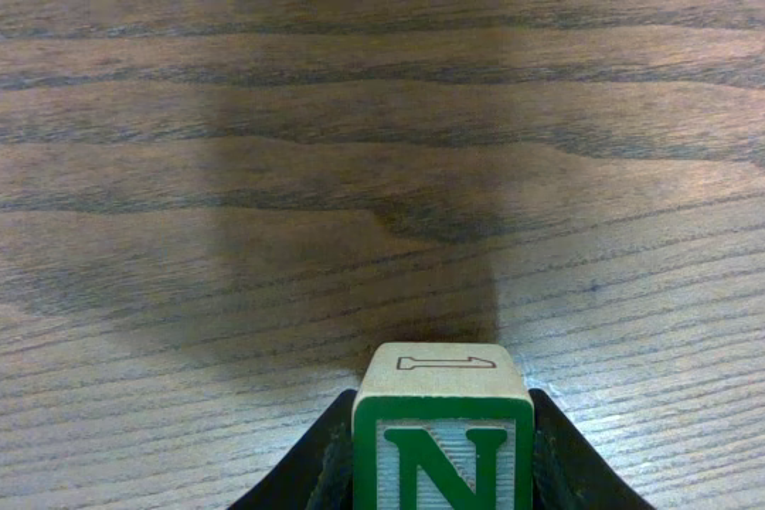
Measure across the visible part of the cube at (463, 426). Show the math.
Actual size ≈ 3.0 cm
Edges: (353, 426), (533, 426)
Apparent size = 533 - 353 = 180 px
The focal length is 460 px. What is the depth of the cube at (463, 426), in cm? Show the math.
Depth = focal length * actual size / apparent size = 460 * 3.0 / 180 = 7.7 cm
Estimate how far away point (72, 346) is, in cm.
10.2
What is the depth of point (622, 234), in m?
0.111
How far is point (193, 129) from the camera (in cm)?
9.7
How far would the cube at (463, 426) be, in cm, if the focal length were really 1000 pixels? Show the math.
Depth = focal length * actual size / apparent size = 1000 * 3.0 / 180 = 16.7 cm
